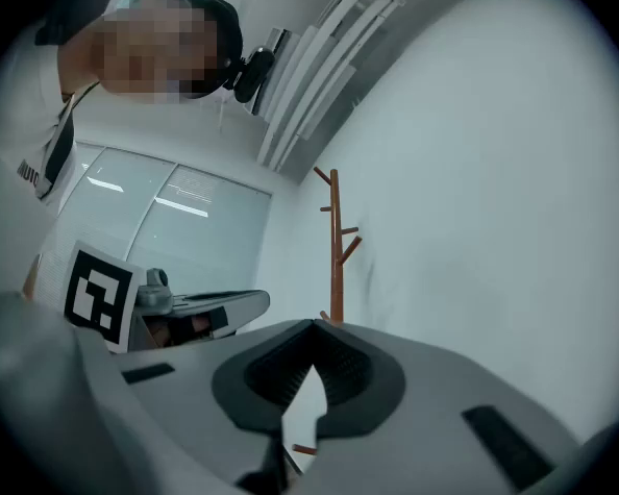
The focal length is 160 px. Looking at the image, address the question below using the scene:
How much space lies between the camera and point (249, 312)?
0.469 feet

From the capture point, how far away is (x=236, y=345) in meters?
0.07

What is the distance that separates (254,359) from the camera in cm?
5.9

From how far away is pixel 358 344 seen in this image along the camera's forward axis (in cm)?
7.0

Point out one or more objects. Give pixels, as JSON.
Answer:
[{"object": "coat rack", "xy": [336, 250]}]

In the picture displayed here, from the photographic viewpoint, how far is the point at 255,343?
72mm

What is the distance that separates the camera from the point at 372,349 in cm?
6.4

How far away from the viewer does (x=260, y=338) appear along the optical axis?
0.253 feet
